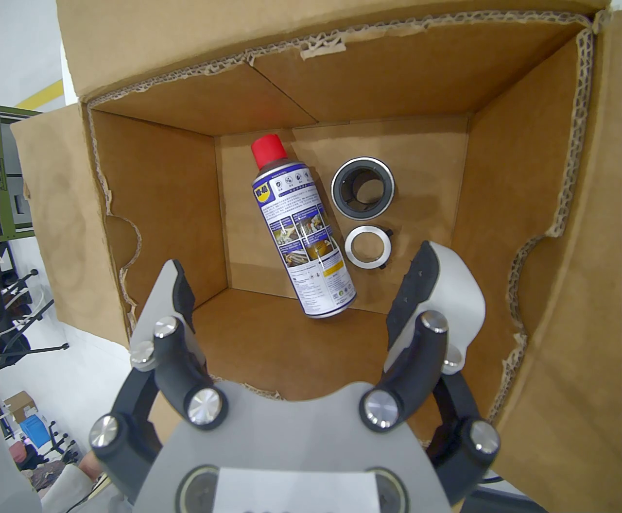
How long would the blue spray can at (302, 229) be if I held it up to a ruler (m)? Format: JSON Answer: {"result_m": 0.196}
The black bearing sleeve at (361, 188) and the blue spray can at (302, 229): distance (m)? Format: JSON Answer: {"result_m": 0.085}
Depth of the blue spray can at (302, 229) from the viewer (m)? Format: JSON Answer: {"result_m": 0.228}
